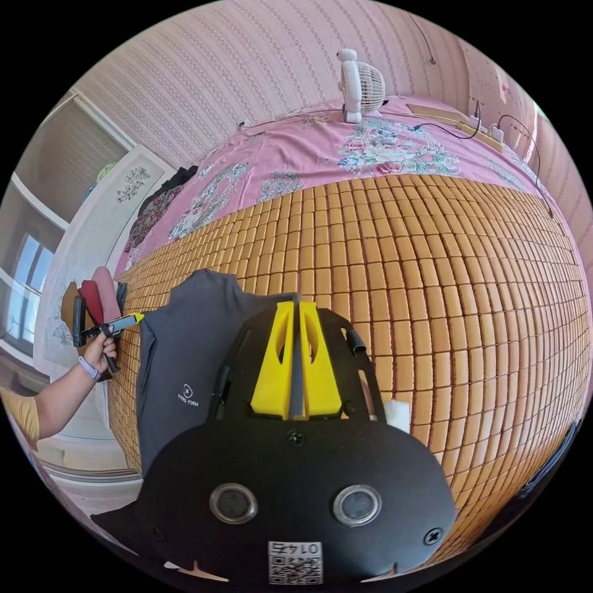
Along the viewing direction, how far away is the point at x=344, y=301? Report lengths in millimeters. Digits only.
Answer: 193
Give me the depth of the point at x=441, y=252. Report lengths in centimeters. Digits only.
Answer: 16.5
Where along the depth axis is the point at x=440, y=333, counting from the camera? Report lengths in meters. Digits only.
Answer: 0.143
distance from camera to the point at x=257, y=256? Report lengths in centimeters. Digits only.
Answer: 26.5
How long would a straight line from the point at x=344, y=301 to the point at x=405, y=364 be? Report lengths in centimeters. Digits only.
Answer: 9.4
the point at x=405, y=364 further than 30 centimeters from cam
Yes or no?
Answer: no
